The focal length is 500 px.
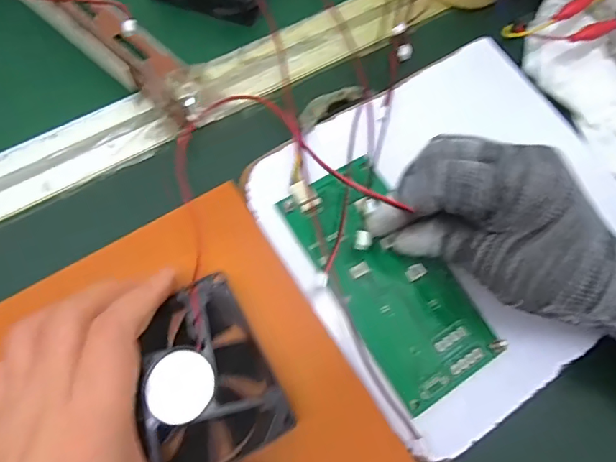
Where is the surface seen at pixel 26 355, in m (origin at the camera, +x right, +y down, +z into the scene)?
(-0.116, 0.051, 0.206)

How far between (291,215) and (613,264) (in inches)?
6.31

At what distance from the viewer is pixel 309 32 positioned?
0.358 metres

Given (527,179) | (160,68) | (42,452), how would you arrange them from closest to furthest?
(42,452) → (527,179) → (160,68)

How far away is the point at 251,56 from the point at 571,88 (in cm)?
22.4

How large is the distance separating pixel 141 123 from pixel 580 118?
29.8 cm

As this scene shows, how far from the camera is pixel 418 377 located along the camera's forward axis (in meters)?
0.272

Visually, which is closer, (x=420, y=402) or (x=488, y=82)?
(x=420, y=402)

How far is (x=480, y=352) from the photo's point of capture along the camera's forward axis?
280 millimetres

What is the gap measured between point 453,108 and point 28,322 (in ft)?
0.976

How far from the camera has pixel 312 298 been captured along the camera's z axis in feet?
0.908

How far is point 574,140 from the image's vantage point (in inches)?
13.35

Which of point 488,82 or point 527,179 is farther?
point 488,82

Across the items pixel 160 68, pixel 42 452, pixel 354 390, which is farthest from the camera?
pixel 160 68

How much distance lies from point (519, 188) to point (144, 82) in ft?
0.787

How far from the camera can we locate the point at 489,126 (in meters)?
0.356

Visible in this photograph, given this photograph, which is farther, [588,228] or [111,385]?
[588,228]

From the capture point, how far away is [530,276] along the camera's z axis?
23.5cm

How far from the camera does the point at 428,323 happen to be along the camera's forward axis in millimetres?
281

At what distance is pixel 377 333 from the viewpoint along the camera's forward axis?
27.7 cm

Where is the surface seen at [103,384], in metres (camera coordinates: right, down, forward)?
(-0.080, 0.060, 0.197)

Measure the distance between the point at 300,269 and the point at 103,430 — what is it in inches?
5.07

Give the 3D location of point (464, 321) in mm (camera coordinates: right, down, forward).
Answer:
(86, 49, 285)
